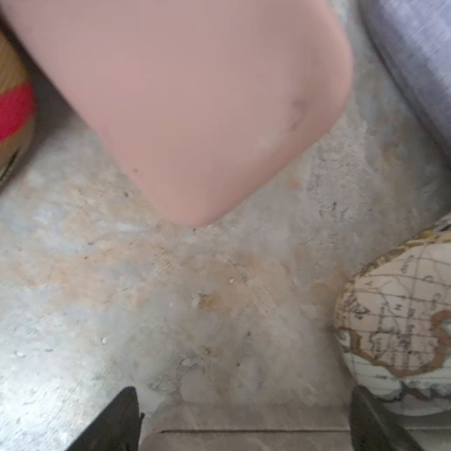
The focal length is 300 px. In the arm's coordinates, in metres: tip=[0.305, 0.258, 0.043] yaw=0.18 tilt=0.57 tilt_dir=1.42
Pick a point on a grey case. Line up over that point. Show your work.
Grey case: at (243, 450)
Where the gripper would land: (228, 365)
Gap right in the picture: about 0.000 m
Gap up in the picture: about -0.013 m
Picture right, in the arm's axes = (cos(yaw), sin(yaw)) = (cos(0.18), sin(0.18)) = (0.984, 0.179)
Picture up, in the arm's axes = (-sin(yaw), cos(yaw)) = (-0.179, 0.984)
Move = gap right * picture right + gap up * picture up = 0.000 * (0.984, 0.179) + (-0.013) * (-0.179, 0.984) = (0.002, -0.013) m
New position = tip + move = (0.305, 0.258) + (0.002, -0.013) = (0.307, 0.245) m
Length of the move = sqrt(0.002^2 + (-0.013)^2) = 0.013 m
Lined up already (within 0.02 m)? 0.013 < 0.02, so yes
